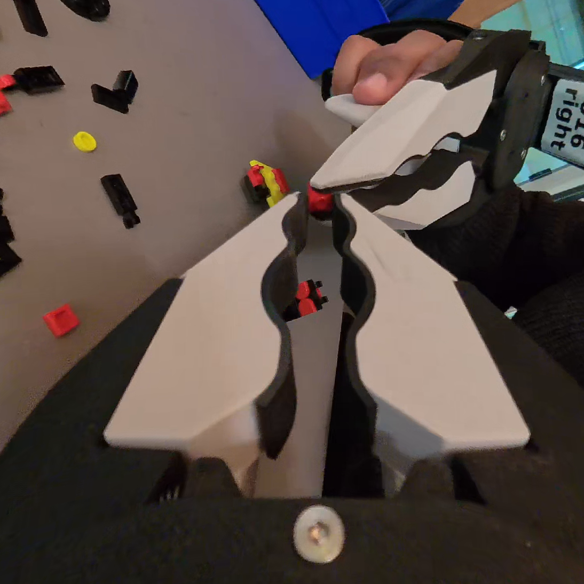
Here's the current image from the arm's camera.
> Find the depth of point [281, 372].
Around 7.7 cm.
> how far is it point [8, 103] to point [440, 408]
Around 16.5 cm.
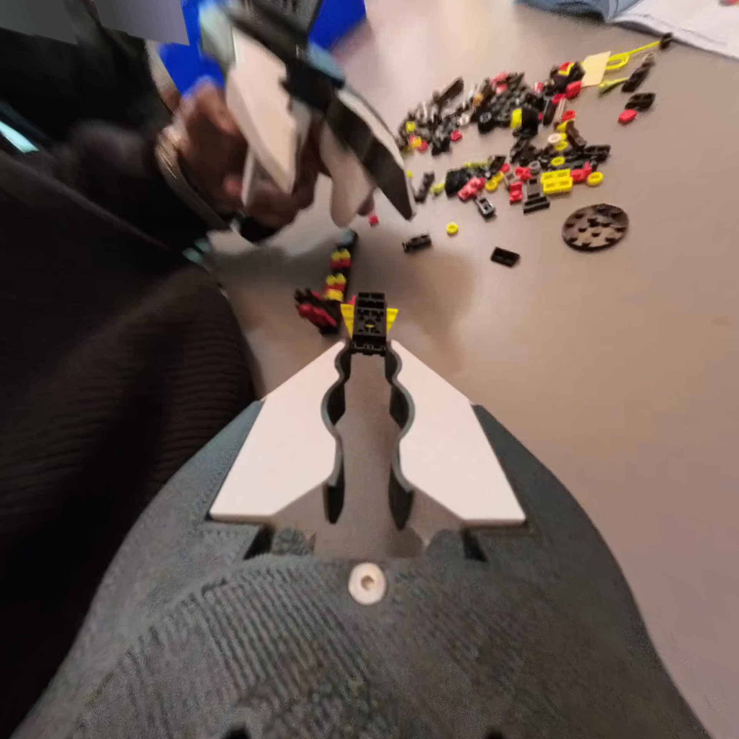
> Find the depth of point [251, 493].
Around 6.8 cm.
> how far is it point [55, 392] to point [732, 51]
Around 44.1 cm.
